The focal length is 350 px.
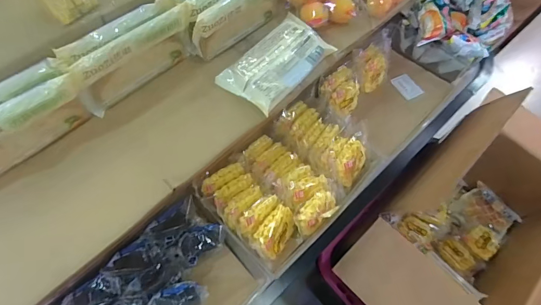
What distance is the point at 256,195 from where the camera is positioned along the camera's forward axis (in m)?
0.59

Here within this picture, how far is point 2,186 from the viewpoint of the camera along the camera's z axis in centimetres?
44.1

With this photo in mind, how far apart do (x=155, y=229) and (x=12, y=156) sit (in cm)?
22.5

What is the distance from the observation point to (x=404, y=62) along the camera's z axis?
0.84m

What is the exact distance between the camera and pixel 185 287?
531 mm

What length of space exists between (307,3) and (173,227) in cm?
44.9

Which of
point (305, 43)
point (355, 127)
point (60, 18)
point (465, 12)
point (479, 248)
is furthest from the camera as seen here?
point (479, 248)

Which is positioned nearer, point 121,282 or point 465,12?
point 121,282

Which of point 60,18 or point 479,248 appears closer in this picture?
point 60,18

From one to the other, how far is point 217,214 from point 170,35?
288mm

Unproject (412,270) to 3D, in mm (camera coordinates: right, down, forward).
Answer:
(276, 230, 722)

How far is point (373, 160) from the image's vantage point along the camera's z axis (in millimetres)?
690

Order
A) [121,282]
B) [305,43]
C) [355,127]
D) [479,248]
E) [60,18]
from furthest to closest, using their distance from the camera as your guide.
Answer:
[479,248], [355,127], [305,43], [121,282], [60,18]

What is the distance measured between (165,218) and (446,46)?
667 millimetres

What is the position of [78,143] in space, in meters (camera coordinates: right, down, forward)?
(-0.275, -0.013, 0.485)

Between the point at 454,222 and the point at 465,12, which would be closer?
the point at 465,12

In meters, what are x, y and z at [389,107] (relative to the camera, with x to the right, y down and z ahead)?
(0.274, -0.106, 0.839)

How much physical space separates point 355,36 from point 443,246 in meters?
0.60

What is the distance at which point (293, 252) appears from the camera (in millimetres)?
617

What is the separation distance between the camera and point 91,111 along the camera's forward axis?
0.49 meters

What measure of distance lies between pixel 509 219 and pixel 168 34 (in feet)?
3.21

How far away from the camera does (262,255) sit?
55.9 cm

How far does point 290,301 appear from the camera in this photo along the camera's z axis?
1228mm
